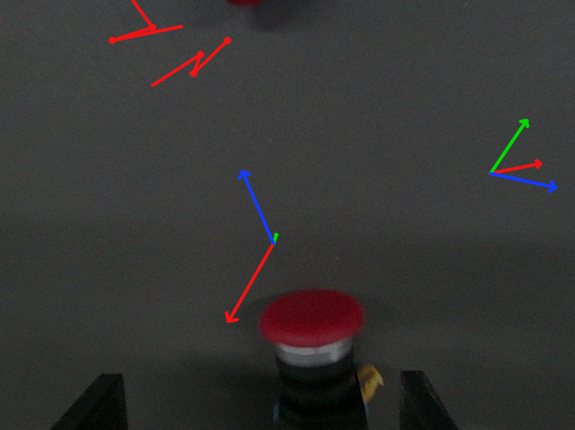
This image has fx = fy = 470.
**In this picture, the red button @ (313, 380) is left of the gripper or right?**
I'd say right.

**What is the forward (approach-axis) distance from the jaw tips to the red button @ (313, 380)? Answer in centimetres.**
Around 0.7 centimeters to go.

